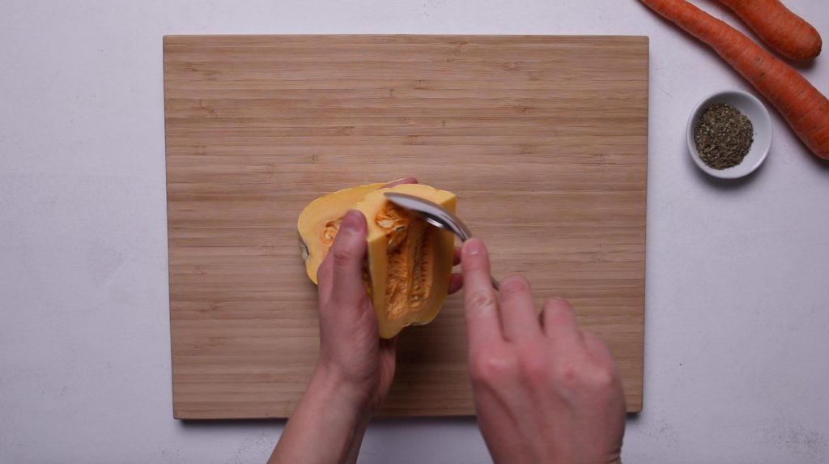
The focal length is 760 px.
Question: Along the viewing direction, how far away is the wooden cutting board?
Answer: About 662 mm

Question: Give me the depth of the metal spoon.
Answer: About 558 mm

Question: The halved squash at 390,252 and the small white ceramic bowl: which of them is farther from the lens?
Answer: The small white ceramic bowl

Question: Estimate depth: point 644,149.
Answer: About 671 mm

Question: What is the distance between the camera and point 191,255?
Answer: About 668 mm

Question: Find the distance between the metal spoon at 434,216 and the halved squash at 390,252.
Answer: About 49 mm

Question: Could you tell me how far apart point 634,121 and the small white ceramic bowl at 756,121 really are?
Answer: About 112 mm

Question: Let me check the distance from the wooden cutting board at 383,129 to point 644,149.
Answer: About 230 mm

